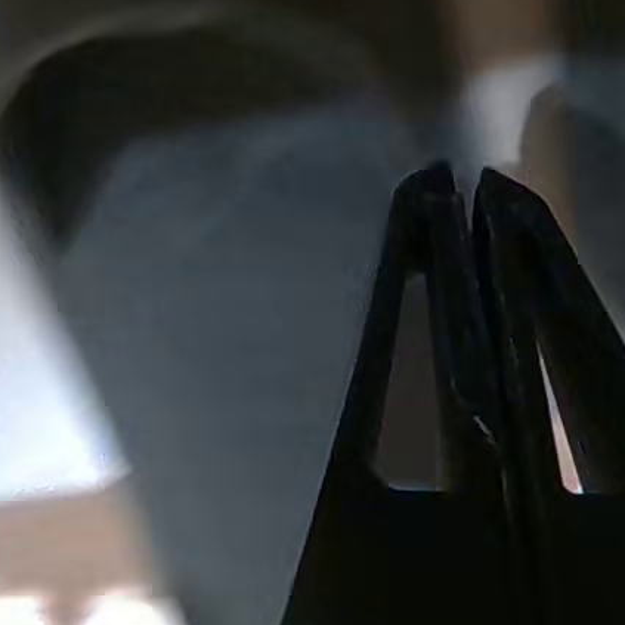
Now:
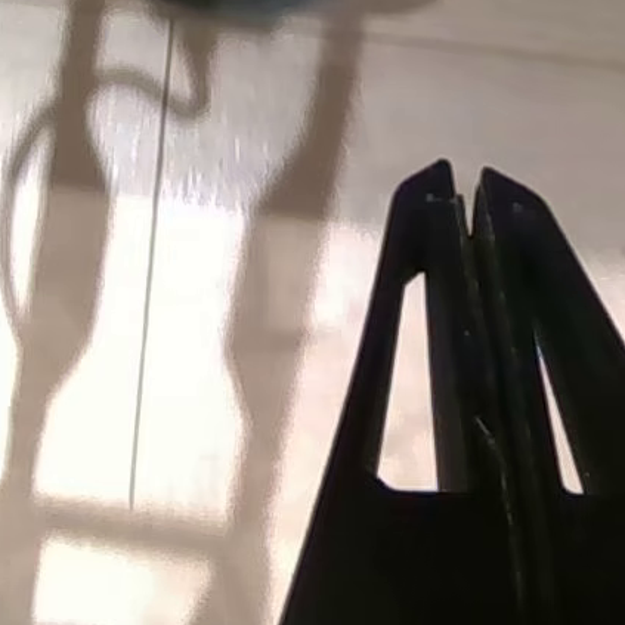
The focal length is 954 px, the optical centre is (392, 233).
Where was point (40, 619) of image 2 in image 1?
out of view
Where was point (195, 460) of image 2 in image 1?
out of view
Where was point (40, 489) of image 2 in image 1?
out of view
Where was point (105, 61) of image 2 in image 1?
out of view
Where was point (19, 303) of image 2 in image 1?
out of view
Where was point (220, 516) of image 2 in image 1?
out of view
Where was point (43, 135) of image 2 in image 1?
out of view
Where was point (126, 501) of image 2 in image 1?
out of view
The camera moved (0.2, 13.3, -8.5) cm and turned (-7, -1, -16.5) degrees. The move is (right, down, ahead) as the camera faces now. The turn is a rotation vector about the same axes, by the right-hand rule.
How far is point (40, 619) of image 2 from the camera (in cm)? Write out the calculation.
Same point in image 1: out of view, so can't triangulate
Estimated depth ≈ 39.3 cm
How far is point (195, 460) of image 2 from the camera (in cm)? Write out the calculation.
Same point in image 1: out of view, so can't triangulate
Estimated depth ≈ 37.8 cm
